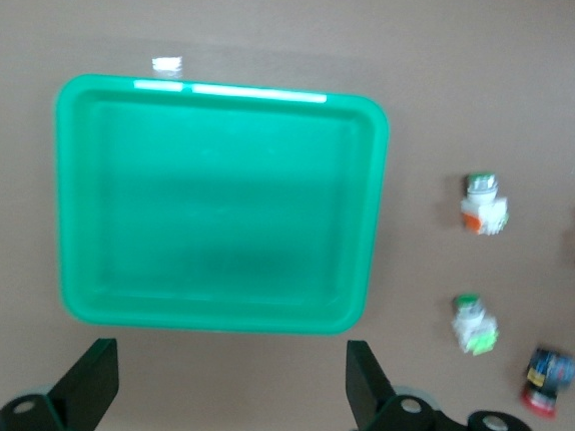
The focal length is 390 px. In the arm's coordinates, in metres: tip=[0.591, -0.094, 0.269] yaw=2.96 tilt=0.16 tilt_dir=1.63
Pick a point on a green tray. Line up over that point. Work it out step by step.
Green tray: pixel (219, 204)
Where the gripper would land: (238, 200)
Offset right in the picture ≈ -0.020 m
Offset up in the picture ≈ -0.005 m
Picture right, in the arm's axes = (cos(yaw), sin(yaw)) = (cos(2.96), sin(2.96)) = (-0.984, 0.181)
Picture up, in the arm's axes = (-sin(yaw), cos(yaw)) = (-0.181, -0.984)
Move = offset right * picture right + offset up * picture up = -0.020 * (-0.984, 0.181) + (-0.005) * (-0.181, -0.984) = (0.021, 0.001) m
Target = tip + move = (0.591, -0.094) + (0.021, 0.001) = (0.612, -0.093) m
Distance to move = sqrt(0.021^2 + 0.001^2) = 0.021 m
Lined up to begin with (within 0.02 m)? 0.021 >= 0.02, so no
